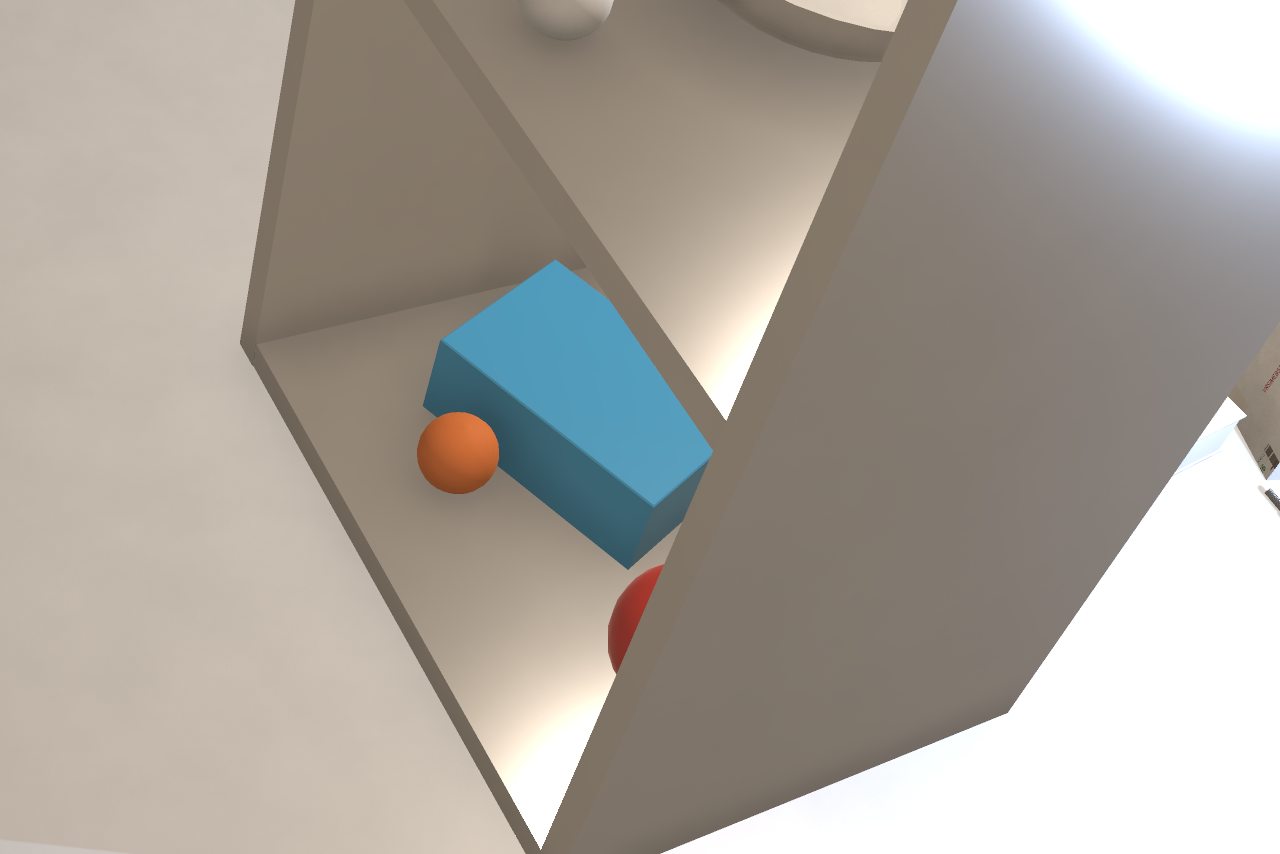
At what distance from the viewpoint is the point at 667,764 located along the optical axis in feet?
3.012

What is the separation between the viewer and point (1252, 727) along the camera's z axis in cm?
115.0

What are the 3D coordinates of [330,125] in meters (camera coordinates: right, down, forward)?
(-0.153, -0.149, 1.024)

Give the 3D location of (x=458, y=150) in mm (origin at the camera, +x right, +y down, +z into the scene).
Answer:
(-95, -145, 1088)

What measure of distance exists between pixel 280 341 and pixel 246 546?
0.130 meters

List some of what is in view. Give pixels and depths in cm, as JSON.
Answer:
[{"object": "ball", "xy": [458, 453], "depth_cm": 106.2}]

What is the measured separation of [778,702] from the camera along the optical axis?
92.9cm

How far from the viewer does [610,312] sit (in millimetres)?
1132

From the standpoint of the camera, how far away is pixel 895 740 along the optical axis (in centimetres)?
105.2

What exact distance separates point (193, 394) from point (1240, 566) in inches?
24.17

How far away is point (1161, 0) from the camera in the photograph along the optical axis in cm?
64.2

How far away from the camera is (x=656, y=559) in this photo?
1.098 meters

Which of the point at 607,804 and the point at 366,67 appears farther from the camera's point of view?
the point at 366,67

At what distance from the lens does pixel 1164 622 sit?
118.5 cm

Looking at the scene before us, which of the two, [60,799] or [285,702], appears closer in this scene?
[60,799]

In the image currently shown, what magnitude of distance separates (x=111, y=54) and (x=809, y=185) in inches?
23.53

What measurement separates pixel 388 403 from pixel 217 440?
0.093m

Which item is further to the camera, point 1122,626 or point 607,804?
point 1122,626
